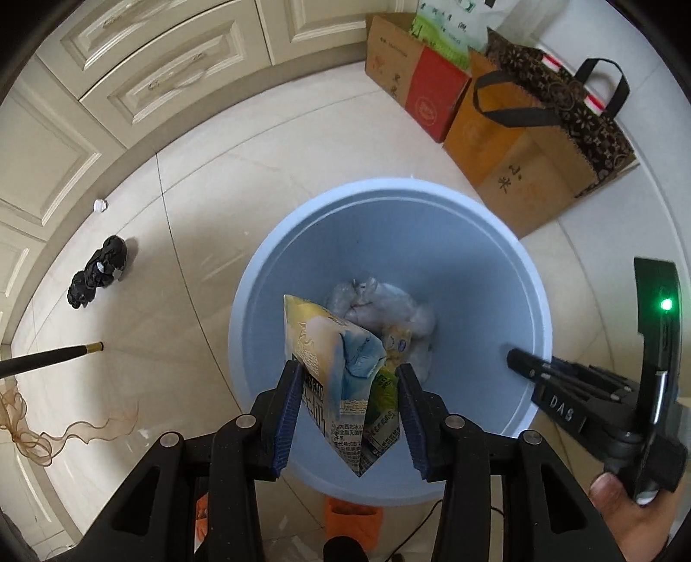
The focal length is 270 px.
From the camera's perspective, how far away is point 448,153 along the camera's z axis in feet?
1.71

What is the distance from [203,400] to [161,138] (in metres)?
0.60

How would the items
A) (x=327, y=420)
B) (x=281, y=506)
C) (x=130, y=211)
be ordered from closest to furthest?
(x=327, y=420) < (x=281, y=506) < (x=130, y=211)

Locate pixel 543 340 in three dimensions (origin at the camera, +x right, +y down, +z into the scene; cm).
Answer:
(19.4, 3.6, 21.6)

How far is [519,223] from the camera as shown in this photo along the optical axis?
461 millimetres

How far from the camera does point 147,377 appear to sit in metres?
0.44

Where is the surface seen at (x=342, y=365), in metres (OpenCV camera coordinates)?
(-0.001, 0.023, 0.101)

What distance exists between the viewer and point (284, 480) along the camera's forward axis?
0.42 meters

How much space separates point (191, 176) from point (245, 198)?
167mm

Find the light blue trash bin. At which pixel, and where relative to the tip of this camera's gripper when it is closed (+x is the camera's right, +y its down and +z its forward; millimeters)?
(496,242), offset (154, -97, 114)

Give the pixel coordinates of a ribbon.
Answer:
[43, 438]

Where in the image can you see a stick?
[47, 359]

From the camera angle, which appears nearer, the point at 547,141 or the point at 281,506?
the point at 547,141

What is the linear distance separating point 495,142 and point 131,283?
793mm

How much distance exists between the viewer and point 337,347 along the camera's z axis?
0.10 m

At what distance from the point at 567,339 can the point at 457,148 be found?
1.603ft

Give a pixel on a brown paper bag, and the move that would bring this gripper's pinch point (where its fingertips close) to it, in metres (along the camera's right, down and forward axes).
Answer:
(540, 142), offset (0.310, -0.290, 0.167)

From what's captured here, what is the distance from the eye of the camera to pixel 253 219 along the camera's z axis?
48.7 cm

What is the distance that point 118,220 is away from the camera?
1.593ft

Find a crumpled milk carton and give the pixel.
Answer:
(334,359)

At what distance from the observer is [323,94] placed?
21.03 inches

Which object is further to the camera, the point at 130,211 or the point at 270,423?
the point at 130,211
